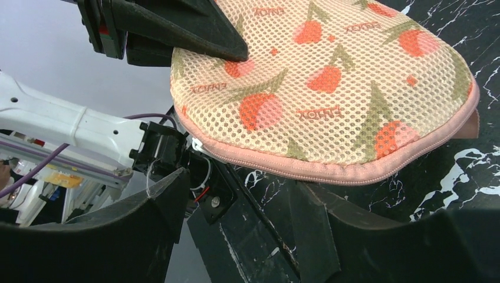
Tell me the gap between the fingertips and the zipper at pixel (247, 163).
0.027 meters
